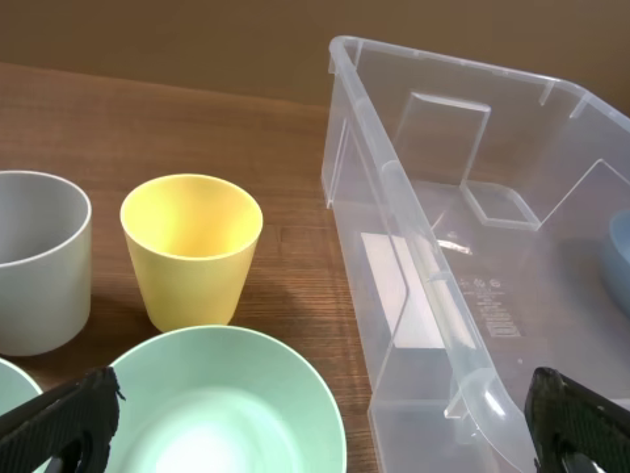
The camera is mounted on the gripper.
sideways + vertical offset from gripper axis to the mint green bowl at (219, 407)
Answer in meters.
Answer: Left: 0.06 m, down: 0.12 m.
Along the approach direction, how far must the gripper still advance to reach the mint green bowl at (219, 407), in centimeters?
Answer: Approx. 10 cm.
